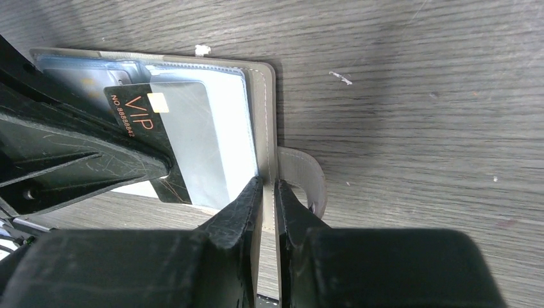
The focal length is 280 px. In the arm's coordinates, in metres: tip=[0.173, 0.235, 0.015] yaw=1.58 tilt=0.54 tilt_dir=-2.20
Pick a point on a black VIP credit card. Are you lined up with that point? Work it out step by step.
Black VIP credit card: pixel (138, 120)
Spot straight below the gripper: (272, 181)
Offset right in the image ≈ -0.072 m
Offset up in the image ≈ 0.030 m
Image right, in the arm's axes = (cos(yaw), sin(yaw)) = (cos(1.58), sin(1.58)) = (-0.009, 1.000)
Image up, in the arm's axes = (-sin(yaw), cos(yaw)) = (-1.000, -0.009)
Move = offset right × image right + offset up × image up = -0.072 × (-0.009, 1.000) + 0.030 × (-1.000, -0.009) = (-0.029, -0.072) m
Goal = tip + move = (0.173, 0.235) + (-0.029, -0.072) = (0.144, 0.163) m
Length of the move = √((-0.029)² + (-0.072)²) = 0.078 m
Lined up (within 0.02 m)? 0.078 ≥ 0.02, so no
